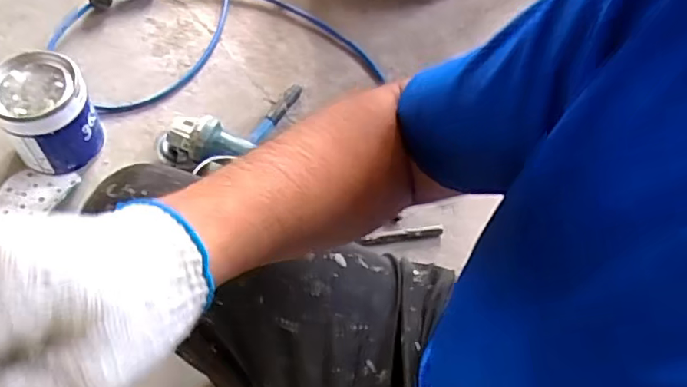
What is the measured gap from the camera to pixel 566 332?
10.57 inches

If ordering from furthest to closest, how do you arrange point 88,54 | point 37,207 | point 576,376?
point 88,54 > point 37,207 > point 576,376

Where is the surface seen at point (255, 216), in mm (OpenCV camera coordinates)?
(-41, 11, 265)

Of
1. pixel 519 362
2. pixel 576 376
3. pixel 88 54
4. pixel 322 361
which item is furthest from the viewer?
pixel 88 54

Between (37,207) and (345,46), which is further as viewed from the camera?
(345,46)

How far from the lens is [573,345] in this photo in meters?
0.266

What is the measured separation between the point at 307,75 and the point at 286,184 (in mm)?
905

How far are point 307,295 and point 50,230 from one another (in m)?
0.295

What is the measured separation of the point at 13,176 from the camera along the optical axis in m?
0.987

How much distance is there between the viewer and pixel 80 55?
3.738ft

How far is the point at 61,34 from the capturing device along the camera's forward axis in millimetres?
1174

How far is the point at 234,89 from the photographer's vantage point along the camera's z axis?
3.723 feet

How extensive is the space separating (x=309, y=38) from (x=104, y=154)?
484 millimetres

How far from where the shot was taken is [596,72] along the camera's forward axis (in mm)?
247

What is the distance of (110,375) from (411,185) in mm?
258

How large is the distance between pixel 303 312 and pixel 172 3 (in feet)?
3.300

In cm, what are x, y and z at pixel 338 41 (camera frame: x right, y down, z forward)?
(-1.2, -32.2, 123.8)

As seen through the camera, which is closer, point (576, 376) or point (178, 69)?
point (576, 376)

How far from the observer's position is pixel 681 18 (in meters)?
0.222

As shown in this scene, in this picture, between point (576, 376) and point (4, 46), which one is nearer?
point (576, 376)

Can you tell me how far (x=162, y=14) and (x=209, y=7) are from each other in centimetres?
10.2

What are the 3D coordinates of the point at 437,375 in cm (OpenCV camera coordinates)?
(6.4, 12.5, 39.8)

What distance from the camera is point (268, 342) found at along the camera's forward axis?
47.4cm
